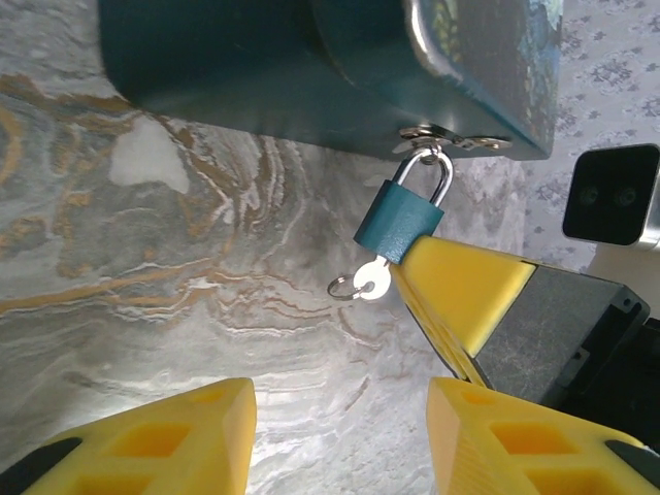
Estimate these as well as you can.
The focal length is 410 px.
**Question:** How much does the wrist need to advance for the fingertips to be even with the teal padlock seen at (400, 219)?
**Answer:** 2.3 inches

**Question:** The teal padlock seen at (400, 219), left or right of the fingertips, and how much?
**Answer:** 0.8 inches to the right

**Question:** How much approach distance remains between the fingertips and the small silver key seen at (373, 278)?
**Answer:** 2.3 inches

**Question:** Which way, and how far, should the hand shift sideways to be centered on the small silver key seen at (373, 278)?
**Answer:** 0.5 inches to the right

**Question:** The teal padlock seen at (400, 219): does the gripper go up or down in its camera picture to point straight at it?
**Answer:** up

